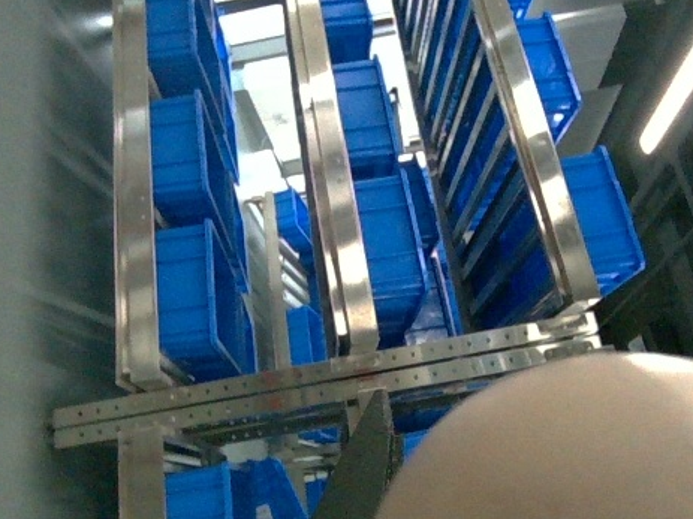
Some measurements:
What distance separates point x=574, y=292 from the camera? No need to be exact.
Answer:
~1.5 meters.
Depth of point x=126, y=374 minus depth of point x=575, y=397? No need to be exact.
Answer:
~1.5 meters.
Depth reading at point x=331, y=172? No need to be exact.
Answer:
~1.7 meters.
Estimate depth: point x=566, y=75. No need to be exact.
Answer:
~1.8 meters.
Check whether point x=346, y=328 lies at a greater depth than point x=659, y=456. True or false?
Answer:
True.
Give me the direct distance from point x=126, y=374 to point x=331, y=172. No need to be exact.
Answer:
~0.8 meters.
Measure point x=566, y=75 to point x=575, y=397, straight line. No need to be exact.
Answer:
~1.9 meters.
